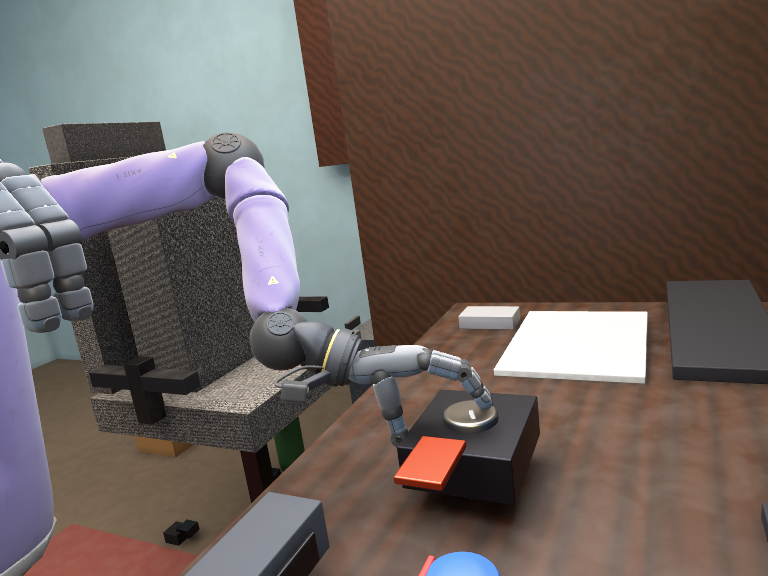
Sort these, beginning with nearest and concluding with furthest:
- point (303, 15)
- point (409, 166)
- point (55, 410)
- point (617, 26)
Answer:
point (617, 26) < point (409, 166) < point (303, 15) < point (55, 410)

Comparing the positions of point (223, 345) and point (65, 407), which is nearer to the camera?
point (223, 345)

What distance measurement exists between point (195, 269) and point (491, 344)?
0.834 m

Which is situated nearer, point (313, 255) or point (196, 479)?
point (196, 479)

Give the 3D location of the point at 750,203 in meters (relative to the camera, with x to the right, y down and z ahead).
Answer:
(0.873, -0.201, 1.355)

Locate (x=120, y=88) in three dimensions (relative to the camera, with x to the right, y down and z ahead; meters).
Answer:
(-1.450, -1.098, 3.131)

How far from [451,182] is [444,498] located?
1165 mm

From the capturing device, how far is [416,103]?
1.623 metres

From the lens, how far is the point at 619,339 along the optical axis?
0.956 meters

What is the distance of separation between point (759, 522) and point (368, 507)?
375mm

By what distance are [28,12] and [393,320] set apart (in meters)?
3.015

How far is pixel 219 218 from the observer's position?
157.1 centimetres

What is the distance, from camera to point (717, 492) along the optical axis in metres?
0.569

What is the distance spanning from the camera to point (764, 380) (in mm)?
766

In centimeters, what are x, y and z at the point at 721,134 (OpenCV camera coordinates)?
(79.6, -36.2, 134.1)

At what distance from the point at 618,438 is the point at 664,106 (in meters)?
1.006

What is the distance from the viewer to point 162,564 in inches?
68.77

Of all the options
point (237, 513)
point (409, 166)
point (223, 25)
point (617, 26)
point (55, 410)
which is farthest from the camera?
point (55, 410)

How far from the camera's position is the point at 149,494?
7.077 feet

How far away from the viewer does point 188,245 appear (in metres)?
1.465

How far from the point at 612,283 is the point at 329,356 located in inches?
45.16

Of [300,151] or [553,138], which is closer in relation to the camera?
[553,138]

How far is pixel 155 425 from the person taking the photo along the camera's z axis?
146.4cm
